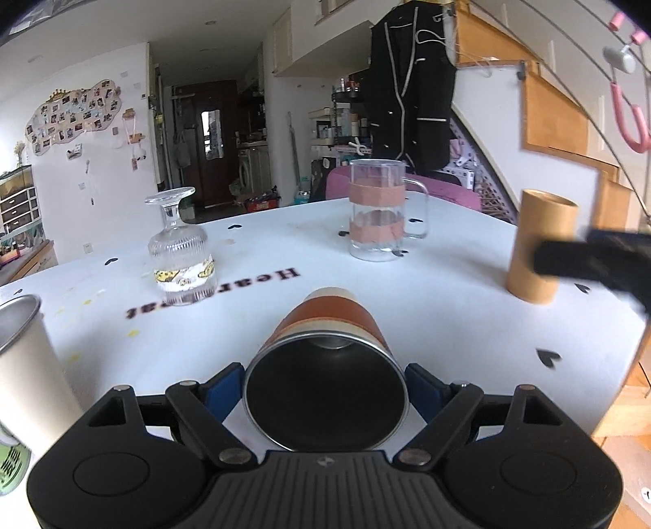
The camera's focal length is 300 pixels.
Give the pixel coordinates of a wooden cup.
=> <533, 222>
From where this photo was taken, how far away is point <352, 430> (cm)? Just the number.
=> 15.0
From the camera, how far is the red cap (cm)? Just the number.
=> Not found
Locate a white tabletop with one point.
=> <448, 318>
